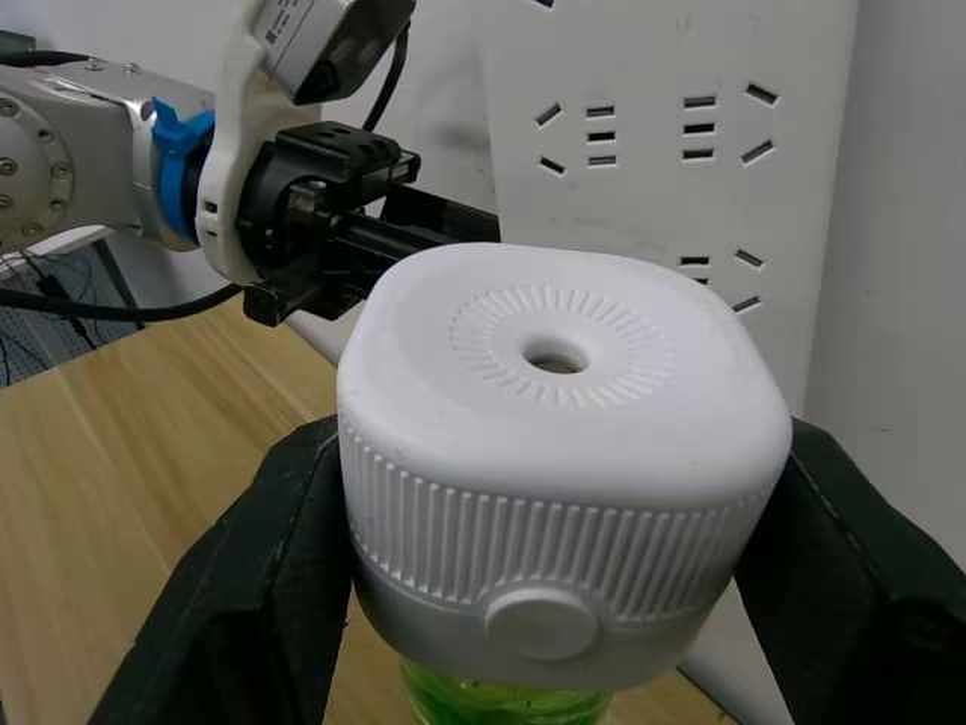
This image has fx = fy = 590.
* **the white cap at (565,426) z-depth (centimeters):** 6.4
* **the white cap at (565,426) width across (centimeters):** 4.9
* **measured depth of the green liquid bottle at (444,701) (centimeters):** 9.3
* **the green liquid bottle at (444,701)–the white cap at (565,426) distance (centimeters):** 5.8
